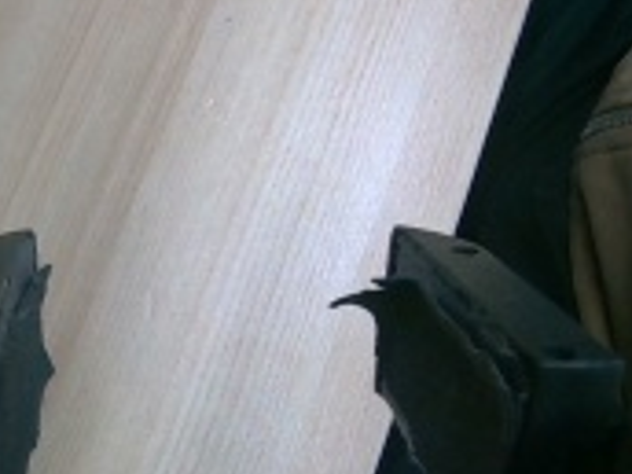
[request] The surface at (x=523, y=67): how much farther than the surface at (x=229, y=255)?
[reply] 15.5cm, approximately.
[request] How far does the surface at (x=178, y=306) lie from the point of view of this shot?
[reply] The surface at (x=178, y=306) sits about 19.8cm away.
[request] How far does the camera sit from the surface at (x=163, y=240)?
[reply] I'd estimate 20.0cm.
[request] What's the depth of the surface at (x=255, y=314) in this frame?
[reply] The depth is 20.4cm.
